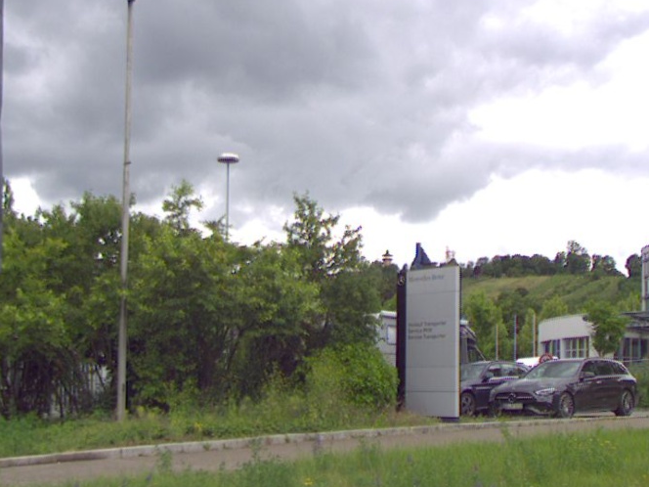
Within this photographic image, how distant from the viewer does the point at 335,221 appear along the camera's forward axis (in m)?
20.0

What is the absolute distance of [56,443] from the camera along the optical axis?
12586 mm

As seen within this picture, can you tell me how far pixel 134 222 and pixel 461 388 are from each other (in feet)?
24.2

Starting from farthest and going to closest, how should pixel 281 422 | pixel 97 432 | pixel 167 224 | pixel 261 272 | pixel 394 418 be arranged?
pixel 167 224 → pixel 394 418 → pixel 261 272 → pixel 281 422 → pixel 97 432

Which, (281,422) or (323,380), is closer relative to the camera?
(281,422)

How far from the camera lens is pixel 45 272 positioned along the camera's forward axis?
18470 mm

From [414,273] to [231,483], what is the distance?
13329 millimetres

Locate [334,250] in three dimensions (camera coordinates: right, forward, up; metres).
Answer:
(0.17, 19.89, -0.17)

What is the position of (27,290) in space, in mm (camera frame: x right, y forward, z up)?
(-5112, 16297, -774)

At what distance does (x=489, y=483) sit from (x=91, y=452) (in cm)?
603

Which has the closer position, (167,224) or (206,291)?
(206,291)

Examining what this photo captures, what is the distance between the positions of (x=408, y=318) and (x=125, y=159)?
24.2 ft

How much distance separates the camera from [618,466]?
36.5 feet

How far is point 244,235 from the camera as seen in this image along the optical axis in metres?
19.1

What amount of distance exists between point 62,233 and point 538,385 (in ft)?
36.4

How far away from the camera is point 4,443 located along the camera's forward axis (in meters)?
12.2

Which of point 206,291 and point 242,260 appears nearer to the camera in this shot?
point 206,291

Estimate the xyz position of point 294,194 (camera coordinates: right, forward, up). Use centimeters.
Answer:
(-66, 2045, 97)

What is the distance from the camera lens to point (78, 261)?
19639 mm

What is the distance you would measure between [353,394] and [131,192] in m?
5.60

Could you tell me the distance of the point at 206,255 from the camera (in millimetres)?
16297

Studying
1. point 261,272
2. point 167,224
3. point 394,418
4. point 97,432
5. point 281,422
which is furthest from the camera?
point 167,224

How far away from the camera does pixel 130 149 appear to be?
667 inches
